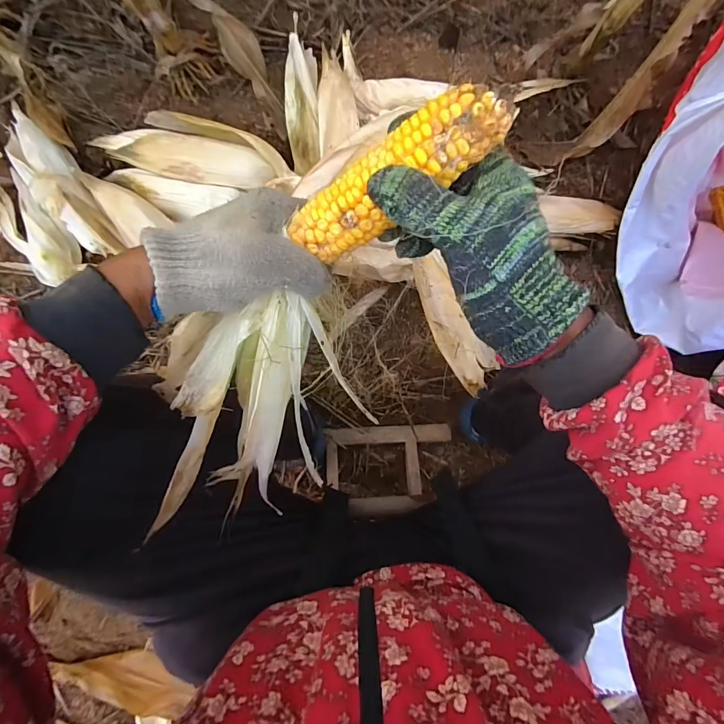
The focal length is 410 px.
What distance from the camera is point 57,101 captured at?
0.649 m

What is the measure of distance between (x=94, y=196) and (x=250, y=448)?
57.7 cm

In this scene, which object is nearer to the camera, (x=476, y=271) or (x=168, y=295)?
(x=476, y=271)

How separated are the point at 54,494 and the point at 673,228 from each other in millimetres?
787

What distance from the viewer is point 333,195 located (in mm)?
242

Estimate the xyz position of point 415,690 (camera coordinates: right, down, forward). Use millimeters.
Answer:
(29, 177, 216)

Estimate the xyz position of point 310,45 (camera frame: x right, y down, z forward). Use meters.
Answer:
(-0.079, -0.493, 0.637)

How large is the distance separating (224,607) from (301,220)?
0.321 metres

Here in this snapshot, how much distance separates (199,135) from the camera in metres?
0.627

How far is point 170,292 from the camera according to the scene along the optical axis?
0.239 m

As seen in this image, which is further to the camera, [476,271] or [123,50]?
[123,50]

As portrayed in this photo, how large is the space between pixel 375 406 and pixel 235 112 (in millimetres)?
527

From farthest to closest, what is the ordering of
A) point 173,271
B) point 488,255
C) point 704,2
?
point 704,2 > point 173,271 > point 488,255

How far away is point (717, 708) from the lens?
187 mm

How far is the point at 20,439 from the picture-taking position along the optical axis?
0.207 metres

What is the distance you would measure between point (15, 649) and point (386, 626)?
0.205 m

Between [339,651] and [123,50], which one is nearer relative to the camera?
[339,651]

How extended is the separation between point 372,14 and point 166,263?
64.5 cm

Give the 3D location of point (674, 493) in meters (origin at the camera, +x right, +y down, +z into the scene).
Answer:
(0.175, 0.074, 0.225)

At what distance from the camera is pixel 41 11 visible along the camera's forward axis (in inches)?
25.62

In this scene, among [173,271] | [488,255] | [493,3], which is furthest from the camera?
[493,3]

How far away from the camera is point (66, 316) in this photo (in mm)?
213

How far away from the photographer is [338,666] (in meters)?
0.229
